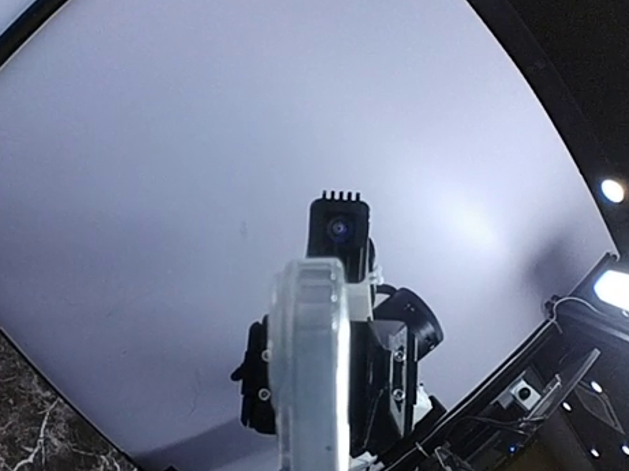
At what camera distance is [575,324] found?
72.8cm

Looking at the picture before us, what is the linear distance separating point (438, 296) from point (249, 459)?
0.434m

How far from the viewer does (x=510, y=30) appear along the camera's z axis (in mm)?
2207

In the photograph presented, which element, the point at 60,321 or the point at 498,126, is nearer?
the point at 60,321

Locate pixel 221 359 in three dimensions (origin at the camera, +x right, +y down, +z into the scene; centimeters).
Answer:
(-14.9, 19.9, 72.7)

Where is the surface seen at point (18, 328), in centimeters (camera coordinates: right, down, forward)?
(-49.8, 15.2, 66.8)

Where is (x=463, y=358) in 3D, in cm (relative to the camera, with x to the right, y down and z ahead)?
(26.8, 21.8, 79.2)

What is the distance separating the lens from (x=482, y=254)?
0.775 metres

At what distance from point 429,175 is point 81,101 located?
572mm

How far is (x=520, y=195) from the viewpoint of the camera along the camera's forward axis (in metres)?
0.774

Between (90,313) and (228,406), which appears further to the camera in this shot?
(228,406)

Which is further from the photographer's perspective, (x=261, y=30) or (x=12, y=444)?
(x=261, y=30)

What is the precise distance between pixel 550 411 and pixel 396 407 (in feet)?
1.875

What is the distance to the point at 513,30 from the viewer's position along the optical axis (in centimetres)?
220.9

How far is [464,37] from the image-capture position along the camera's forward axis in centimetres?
73.0

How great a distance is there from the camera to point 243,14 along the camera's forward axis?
0.679 metres

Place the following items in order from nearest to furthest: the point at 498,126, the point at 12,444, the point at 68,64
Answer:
the point at 12,444 < the point at 68,64 < the point at 498,126

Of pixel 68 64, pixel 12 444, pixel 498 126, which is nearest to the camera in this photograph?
pixel 12 444

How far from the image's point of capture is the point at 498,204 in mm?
769

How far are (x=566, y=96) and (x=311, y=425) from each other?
2712 millimetres

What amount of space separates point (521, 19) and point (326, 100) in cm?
208.1

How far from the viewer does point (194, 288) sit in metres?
0.710

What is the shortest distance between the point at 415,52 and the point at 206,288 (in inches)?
20.03
